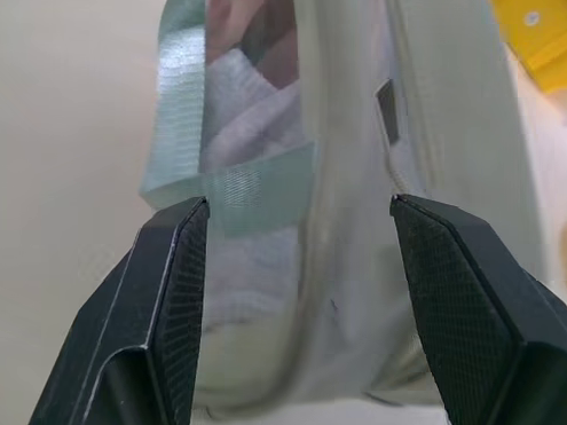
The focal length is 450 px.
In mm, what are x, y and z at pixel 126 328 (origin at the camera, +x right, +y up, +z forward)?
(-21, -15, 60)

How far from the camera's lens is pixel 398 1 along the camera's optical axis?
126mm

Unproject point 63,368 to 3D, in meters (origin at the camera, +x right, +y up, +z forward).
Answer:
(-0.028, -0.020, 0.057)

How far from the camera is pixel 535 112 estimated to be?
0.47 meters

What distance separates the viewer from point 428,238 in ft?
0.28

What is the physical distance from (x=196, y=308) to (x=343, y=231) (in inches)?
1.57

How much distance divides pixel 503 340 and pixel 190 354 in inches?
1.83

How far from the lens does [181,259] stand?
0.07 m

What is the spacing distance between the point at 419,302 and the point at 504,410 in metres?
0.03

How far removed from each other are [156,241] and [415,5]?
10.1 cm

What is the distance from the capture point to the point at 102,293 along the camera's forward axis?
0.07 m

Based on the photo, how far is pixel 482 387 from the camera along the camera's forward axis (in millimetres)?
68

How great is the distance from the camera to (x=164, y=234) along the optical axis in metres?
0.07

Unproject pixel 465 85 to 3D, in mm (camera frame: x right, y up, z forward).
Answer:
(49, 35, 124)

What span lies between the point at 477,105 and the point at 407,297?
56mm

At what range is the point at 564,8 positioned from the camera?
42.1 cm

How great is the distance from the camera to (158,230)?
76 millimetres
